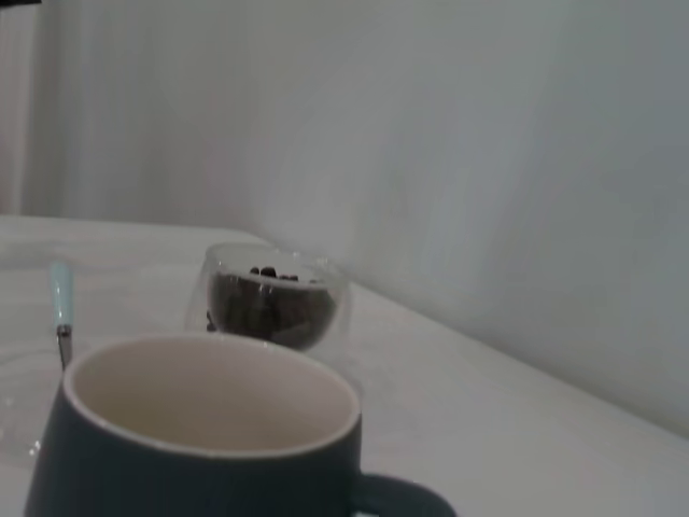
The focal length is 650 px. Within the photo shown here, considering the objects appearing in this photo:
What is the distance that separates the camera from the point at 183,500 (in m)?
0.137

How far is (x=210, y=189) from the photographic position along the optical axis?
90.3 cm

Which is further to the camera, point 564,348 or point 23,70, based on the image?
point 23,70

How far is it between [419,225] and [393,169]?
65 millimetres

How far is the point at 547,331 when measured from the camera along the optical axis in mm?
532

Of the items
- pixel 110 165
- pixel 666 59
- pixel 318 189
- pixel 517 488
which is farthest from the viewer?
pixel 110 165

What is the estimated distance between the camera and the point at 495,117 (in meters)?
0.559

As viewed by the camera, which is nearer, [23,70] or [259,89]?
[259,89]

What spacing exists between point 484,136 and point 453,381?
0.739 ft

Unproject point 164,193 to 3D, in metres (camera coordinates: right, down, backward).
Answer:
(-0.287, -0.102, -1.000)

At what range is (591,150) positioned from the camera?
499 millimetres

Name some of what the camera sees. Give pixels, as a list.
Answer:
- glass (269, 301)
- cup (195, 463)

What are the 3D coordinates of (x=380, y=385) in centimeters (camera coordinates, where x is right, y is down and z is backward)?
(1.9, 8.2, -43.0)

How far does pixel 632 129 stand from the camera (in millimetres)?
476

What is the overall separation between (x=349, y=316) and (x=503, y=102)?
0.737ft

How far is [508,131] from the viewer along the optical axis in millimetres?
551

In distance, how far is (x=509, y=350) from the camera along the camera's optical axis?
0.558 meters

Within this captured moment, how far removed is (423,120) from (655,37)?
215mm
